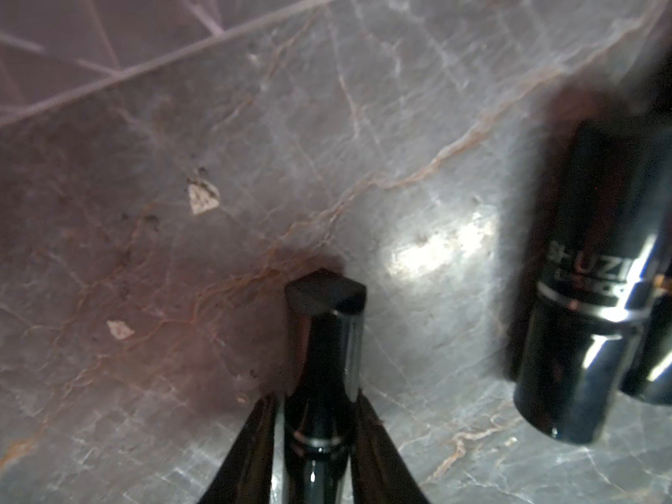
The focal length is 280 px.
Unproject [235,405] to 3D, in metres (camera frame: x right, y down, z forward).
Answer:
(-0.034, 0.049, 0.093)

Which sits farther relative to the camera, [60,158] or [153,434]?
[153,434]

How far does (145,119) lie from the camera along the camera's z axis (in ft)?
0.206

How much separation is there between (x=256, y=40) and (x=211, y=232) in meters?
0.043

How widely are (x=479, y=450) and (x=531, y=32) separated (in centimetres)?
12.0

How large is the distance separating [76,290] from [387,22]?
103mm

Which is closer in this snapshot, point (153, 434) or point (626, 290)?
point (626, 290)

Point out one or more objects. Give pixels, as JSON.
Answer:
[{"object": "black lipstick", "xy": [322, 345]}]

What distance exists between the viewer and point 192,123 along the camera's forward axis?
0.064 m

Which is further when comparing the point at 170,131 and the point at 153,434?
the point at 153,434

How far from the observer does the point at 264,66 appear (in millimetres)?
62

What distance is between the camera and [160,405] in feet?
0.298

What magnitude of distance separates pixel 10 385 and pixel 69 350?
2.7cm

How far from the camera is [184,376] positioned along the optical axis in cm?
8.8

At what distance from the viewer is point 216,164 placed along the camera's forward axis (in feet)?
0.222

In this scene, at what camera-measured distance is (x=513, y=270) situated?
0.084 m

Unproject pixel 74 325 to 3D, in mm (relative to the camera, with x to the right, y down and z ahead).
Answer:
(-79, 21, 79)

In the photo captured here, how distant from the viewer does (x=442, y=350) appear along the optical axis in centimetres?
9.1
